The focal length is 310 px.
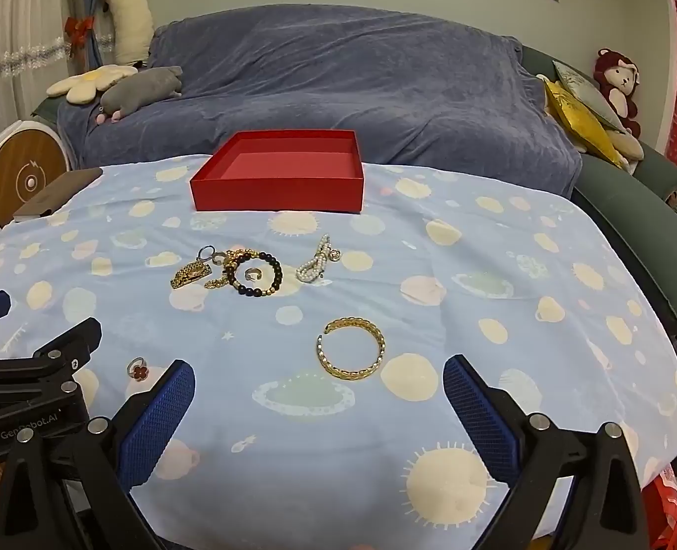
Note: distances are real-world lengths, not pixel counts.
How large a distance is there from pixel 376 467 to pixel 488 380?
4.75 inches

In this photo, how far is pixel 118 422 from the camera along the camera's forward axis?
0.06 m

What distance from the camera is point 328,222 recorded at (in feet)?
1.29

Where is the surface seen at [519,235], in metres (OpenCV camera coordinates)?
(0.278, -0.059, 0.408)

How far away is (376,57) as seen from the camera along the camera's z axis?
1112 millimetres

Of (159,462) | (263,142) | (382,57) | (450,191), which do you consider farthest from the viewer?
(382,57)

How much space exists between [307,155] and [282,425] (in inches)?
19.95

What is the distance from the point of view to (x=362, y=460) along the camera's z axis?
180 mm

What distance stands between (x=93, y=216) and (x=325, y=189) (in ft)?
1.28

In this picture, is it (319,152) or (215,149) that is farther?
(215,149)

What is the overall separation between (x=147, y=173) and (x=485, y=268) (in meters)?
0.61

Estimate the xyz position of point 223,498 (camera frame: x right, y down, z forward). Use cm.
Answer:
(-7.1, 14.6, 14.9)

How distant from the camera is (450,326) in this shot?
0.27 meters

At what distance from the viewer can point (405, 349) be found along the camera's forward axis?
0.25 meters

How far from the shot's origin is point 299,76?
1127mm

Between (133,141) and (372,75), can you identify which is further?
(372,75)

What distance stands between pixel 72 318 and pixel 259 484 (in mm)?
260

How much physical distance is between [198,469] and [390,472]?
0.424 feet

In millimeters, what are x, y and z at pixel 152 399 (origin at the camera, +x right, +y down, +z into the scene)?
(-54, 37, 72)

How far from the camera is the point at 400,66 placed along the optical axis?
44.23 inches

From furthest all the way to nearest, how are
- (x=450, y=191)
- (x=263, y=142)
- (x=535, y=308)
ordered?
(x=263, y=142) → (x=450, y=191) → (x=535, y=308)

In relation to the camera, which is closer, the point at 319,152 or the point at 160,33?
the point at 319,152

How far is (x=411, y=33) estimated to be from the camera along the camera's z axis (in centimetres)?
112.0
